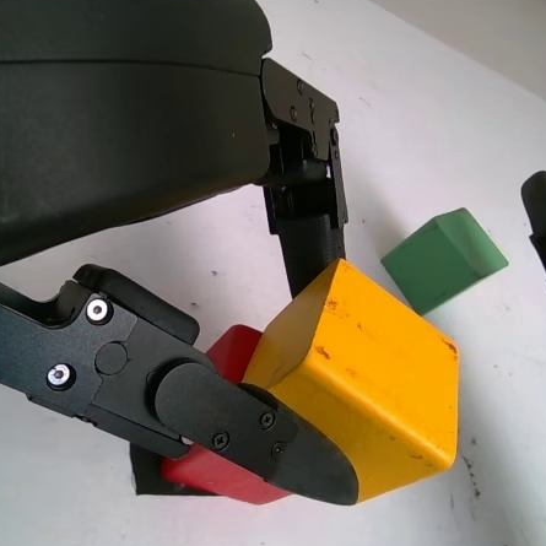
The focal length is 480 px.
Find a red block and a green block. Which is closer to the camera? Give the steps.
Red block: at (205, 470), depth ≈ 15.9 cm
Green block: at (450, 254), depth ≈ 28.7 cm
Depths: 15.9 < 28.7
Closer: red block
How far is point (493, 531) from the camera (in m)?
0.249
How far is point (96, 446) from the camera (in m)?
0.167
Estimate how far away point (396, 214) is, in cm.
35.7
